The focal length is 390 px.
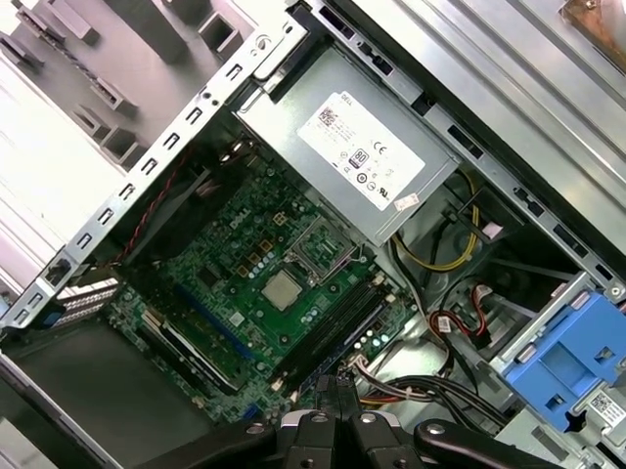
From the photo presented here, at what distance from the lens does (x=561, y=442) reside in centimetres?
25.5

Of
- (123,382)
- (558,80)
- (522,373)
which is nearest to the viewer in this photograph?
(522,373)

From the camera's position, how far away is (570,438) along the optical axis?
0.26 m

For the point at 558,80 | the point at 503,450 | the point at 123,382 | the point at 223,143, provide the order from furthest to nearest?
the point at 558,80 → the point at 123,382 → the point at 223,143 → the point at 503,450

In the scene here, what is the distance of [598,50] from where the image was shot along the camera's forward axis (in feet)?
1.31

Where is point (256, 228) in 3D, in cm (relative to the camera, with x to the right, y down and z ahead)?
(-6.0, -1.2, 40.7)

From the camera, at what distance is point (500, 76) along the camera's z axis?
40.5 centimetres

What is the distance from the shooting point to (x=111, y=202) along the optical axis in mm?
253

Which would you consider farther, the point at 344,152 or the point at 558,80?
the point at 558,80

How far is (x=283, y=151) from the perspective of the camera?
26.0 cm

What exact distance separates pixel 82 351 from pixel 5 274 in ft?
0.49

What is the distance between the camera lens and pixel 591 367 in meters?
0.24

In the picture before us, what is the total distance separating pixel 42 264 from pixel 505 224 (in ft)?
1.49

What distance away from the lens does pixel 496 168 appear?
245 millimetres

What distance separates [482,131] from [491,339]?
0.617 feet

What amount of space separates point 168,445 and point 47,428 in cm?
10.9

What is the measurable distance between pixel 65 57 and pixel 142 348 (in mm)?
325

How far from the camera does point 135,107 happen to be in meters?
0.41

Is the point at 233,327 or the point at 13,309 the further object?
the point at 233,327

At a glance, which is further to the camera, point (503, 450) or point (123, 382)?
point (123, 382)

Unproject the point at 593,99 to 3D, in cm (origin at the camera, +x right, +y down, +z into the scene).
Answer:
(29.4, -14.7, 40.1)

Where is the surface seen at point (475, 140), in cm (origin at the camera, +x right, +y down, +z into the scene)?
(10.3, -6.3, 24.3)

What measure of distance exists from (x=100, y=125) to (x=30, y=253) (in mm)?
161
